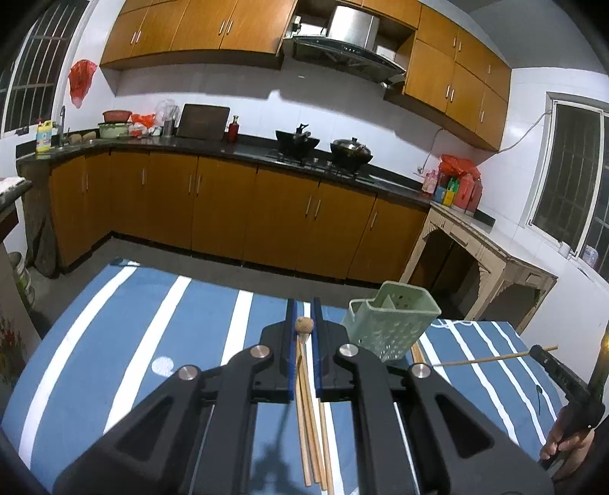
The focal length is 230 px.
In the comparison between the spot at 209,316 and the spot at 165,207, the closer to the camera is the spot at 209,316.
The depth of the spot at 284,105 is 161 cm.
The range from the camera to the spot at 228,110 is 157 cm.
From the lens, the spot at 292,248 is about 157 cm away.
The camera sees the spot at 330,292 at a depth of 161 cm.
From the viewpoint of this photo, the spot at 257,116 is 163 cm away.
